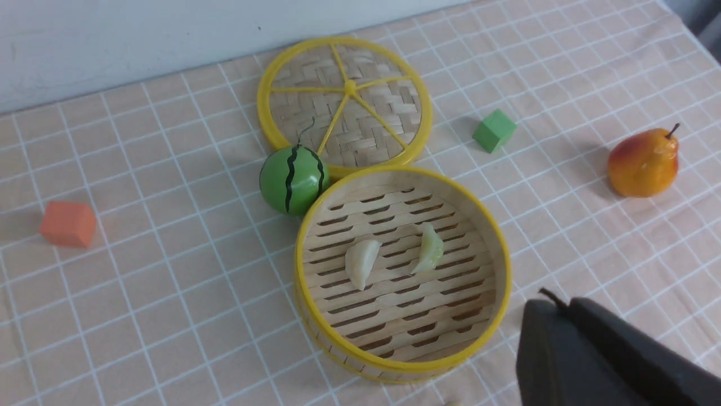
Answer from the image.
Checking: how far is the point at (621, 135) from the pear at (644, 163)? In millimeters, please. 123 mm
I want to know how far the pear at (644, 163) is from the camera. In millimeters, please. 599 mm
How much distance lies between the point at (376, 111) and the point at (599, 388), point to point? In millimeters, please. 570 mm
